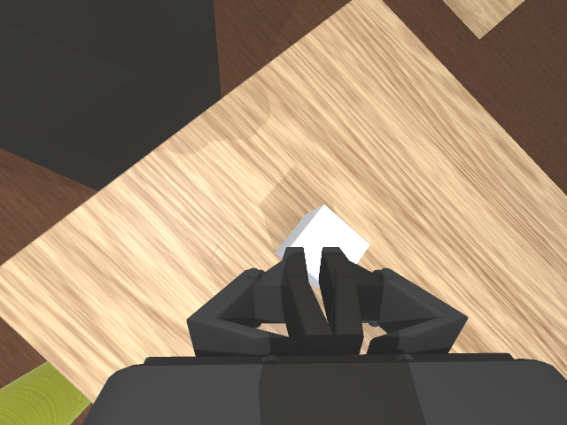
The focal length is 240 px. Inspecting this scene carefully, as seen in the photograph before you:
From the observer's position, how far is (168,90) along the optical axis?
677 mm

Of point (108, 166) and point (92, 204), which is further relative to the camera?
point (108, 166)

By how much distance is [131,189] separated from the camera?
8.52 inches

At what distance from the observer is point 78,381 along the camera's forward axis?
7.34 inches

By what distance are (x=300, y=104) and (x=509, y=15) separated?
8.883 feet

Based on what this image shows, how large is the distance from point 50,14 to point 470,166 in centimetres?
64.8

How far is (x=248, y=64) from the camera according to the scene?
1.306 m

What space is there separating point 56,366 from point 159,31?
624 mm

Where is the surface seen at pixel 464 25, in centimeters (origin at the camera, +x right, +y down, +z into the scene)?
(130.2, -134.6, 170.4)

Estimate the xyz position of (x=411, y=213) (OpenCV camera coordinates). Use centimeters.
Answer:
(14.7, 0.2, 27.2)

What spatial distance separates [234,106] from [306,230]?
0.156 metres

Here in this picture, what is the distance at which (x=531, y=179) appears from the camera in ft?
1.044

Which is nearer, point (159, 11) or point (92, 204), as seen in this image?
point (92, 204)

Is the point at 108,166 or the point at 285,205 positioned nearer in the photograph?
the point at 285,205

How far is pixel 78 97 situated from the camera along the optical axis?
49.6 centimetres

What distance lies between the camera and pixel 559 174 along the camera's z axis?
1.656 metres

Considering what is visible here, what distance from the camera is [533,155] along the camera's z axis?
64.39 inches

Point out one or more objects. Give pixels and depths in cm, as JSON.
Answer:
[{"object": "cube", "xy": [323, 235], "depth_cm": 19.2}]
